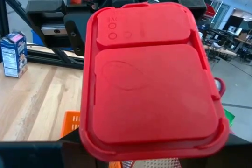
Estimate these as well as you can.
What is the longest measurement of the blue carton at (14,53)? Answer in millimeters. 137 millimetres
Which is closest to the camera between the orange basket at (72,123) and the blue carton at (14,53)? the orange basket
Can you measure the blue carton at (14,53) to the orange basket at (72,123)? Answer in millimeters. 280 millimetres
